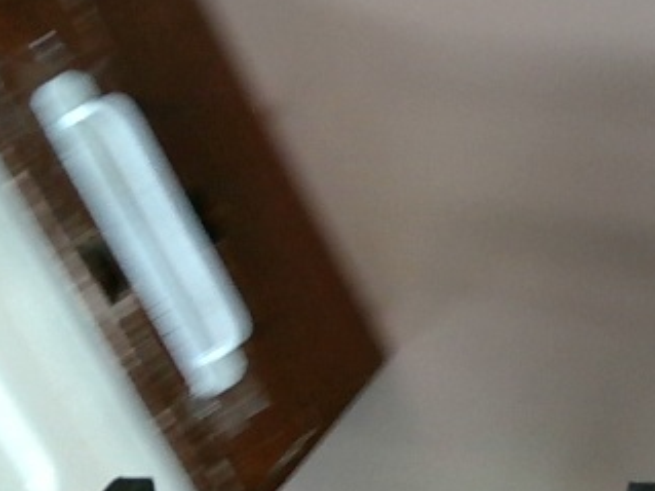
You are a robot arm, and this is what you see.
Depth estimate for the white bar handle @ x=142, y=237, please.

19.3 inches

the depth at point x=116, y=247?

19.1 inches

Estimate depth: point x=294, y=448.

21.5 inches

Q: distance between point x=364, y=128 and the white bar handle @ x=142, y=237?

7.0 inches

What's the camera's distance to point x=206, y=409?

19.9 inches

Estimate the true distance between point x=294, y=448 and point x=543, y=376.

7.6 inches

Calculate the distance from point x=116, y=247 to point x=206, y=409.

4.4 inches

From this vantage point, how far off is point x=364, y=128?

22.6 inches

